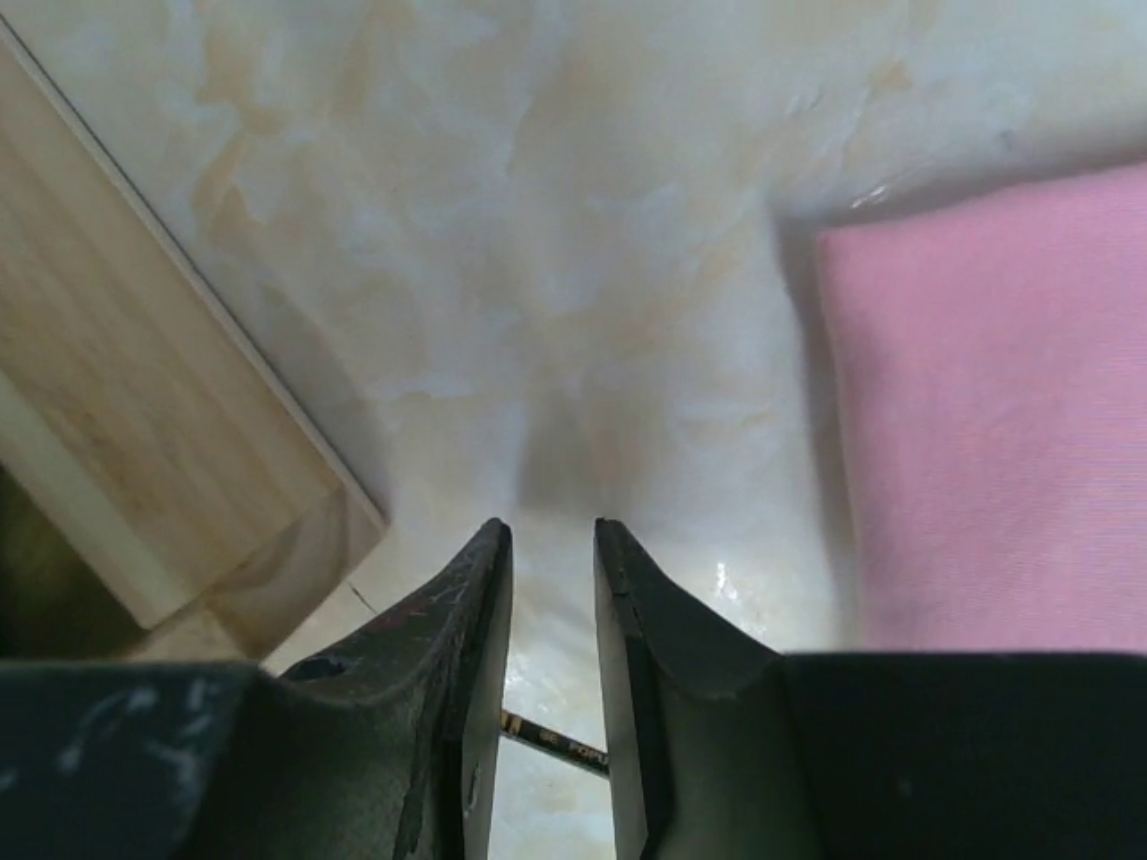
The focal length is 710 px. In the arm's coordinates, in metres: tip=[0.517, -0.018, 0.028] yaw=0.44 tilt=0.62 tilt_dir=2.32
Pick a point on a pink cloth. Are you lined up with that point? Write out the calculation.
Pink cloth: at (990, 318)
Where the gripper would land if lowered vertically: (563, 518)
Offset right in the picture: about 0.071 m
Offset up in the picture: about 0.050 m
Picture right, in the arm's axes = (cos(yaw), sin(yaw)) = (cos(0.44), sin(0.44)) = (0.905, 0.426)
Picture up, in the arm's axes = (-sin(yaw), cos(yaw)) = (-0.426, 0.905)
Move = offset right * picture right + offset up * picture up = 0.071 * (0.905, 0.426) + 0.050 * (-0.426, 0.905) = (0.043, 0.075) m
Target = tip + move = (0.517, -0.018) + (0.043, 0.075) = (0.560, 0.057) m
Length of the move = sqrt(0.043^2 + 0.075^2) = 0.086 m
Lined up (within 0.02 m)? 0.086 >= 0.02, so no
